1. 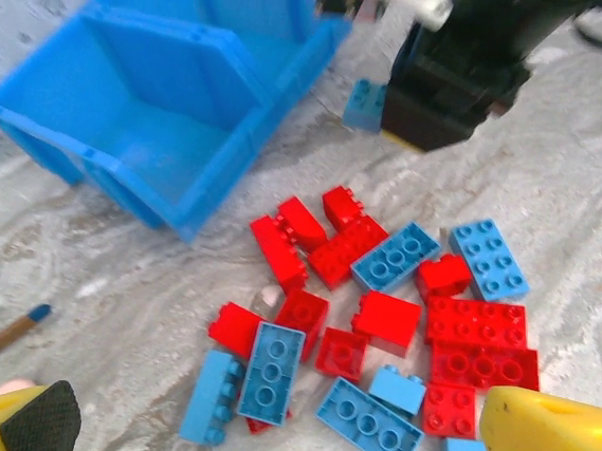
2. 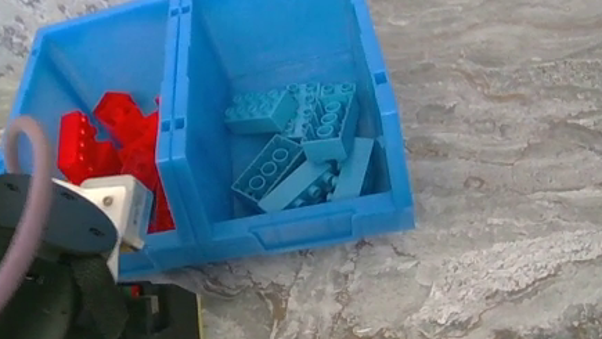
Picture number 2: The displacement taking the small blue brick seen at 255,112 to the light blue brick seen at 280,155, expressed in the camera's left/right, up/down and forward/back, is 0.8 inches right, 1.5 inches down and 0.5 inches back.
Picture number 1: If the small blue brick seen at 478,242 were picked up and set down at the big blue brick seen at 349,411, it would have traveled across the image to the left.
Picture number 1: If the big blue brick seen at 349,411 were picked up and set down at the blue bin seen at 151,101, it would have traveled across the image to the left.
